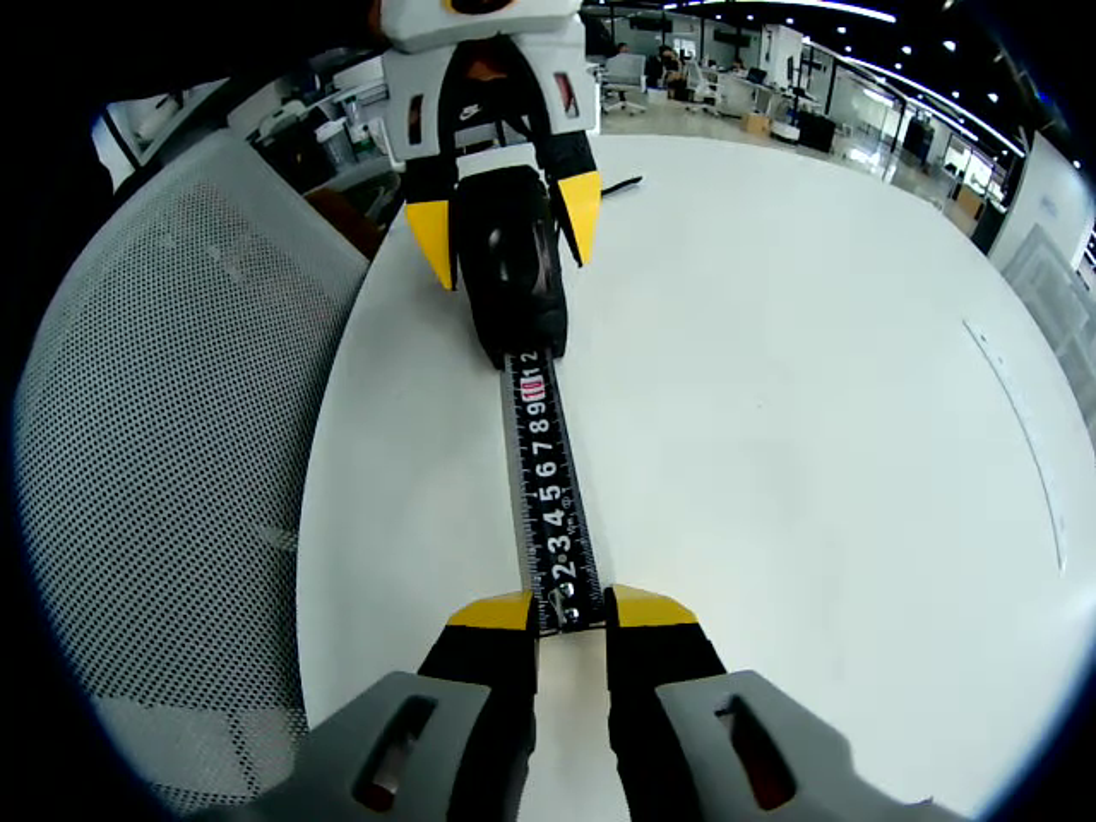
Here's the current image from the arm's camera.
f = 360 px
Seen from the camera, the tape measure seen at 560,569 lies at a depth of 0.118 metres.
The true width of the tape measure seen at 560,569 is 0.024 metres.
